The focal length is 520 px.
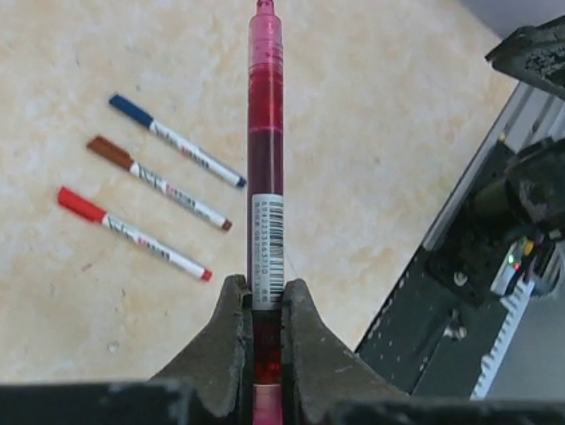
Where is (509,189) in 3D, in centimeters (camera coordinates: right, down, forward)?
(21.2, -2.2, 49.2)

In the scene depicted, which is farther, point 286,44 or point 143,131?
point 286,44

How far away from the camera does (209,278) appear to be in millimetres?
438

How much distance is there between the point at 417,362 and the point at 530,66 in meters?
0.39

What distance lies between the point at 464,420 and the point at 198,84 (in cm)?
50.0

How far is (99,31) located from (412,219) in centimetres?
35.6

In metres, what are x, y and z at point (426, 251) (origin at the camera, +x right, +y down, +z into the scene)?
(0.145, 0.040, 0.529)

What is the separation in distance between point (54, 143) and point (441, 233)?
0.38 m

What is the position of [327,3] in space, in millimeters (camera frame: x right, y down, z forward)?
(52, -238, 601)

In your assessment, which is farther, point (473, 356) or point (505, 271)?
point (505, 271)

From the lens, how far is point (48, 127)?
43.9cm

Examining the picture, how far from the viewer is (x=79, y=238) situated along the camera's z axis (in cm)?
41.7

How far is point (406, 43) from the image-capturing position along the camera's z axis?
62.2cm

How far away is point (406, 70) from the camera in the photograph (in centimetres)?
60.8

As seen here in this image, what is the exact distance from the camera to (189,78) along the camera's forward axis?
503mm

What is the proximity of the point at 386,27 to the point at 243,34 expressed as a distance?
0.18 metres

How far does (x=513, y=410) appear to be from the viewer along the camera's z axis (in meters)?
0.03

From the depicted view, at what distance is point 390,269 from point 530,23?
442 millimetres

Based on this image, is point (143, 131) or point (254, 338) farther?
point (143, 131)

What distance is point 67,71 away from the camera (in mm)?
462

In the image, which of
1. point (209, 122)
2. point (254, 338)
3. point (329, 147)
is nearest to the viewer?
point (254, 338)

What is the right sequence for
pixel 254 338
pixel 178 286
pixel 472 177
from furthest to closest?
pixel 472 177 > pixel 178 286 > pixel 254 338

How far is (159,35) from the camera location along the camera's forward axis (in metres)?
0.51
